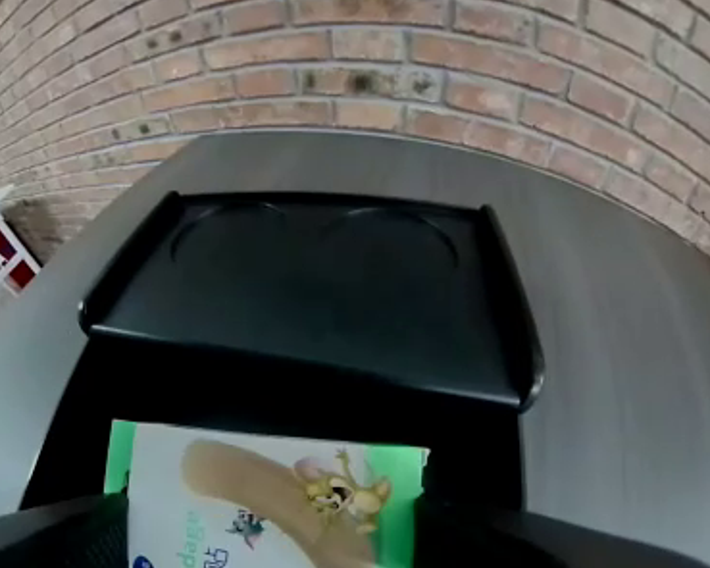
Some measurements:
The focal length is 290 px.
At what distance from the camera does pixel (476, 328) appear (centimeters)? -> approx. 14.5 centimeters
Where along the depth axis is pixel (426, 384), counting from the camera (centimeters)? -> approx. 11.9 centimeters
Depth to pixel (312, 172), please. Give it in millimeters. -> approx. 411 millimeters
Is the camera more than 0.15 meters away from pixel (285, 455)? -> nope
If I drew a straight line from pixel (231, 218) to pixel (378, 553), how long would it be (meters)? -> approx. 0.203 meters
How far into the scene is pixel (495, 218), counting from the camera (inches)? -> approx. 7.5 inches
